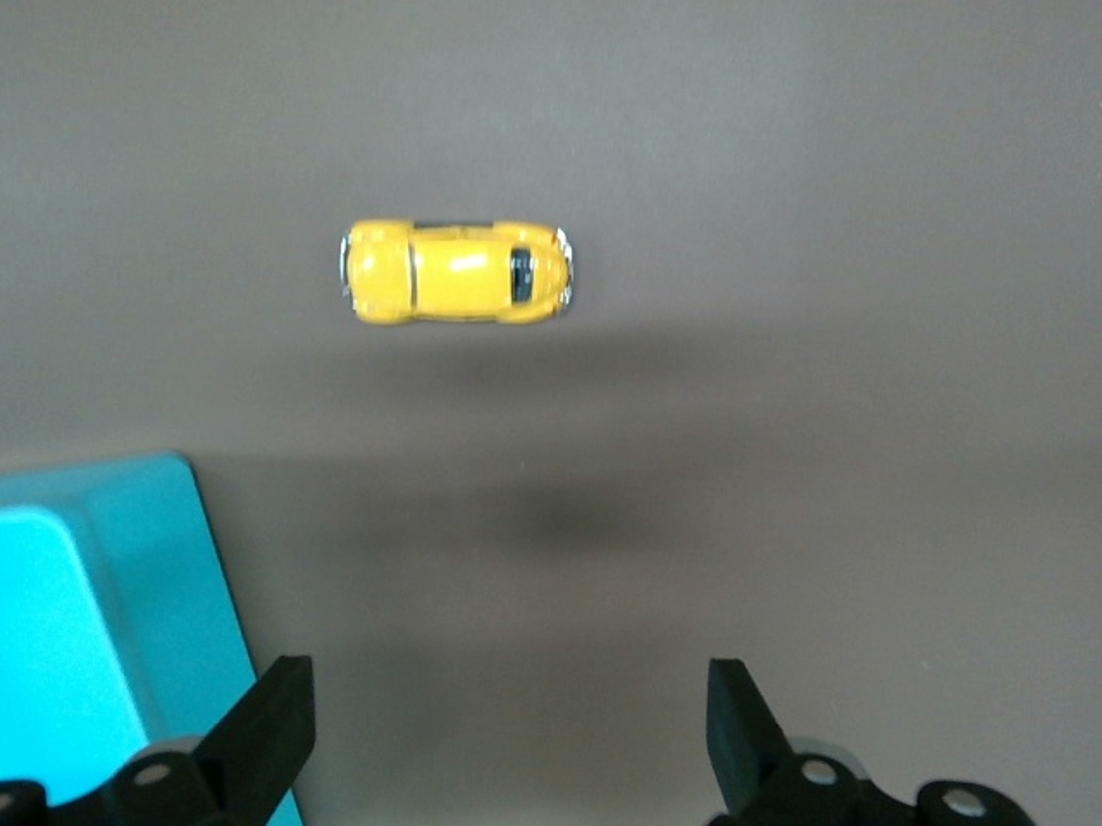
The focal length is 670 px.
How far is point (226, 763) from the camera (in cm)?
11.4
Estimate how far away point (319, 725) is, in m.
0.41
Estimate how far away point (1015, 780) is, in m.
0.41
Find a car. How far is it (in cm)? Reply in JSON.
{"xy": [407, 271], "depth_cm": 30.4}
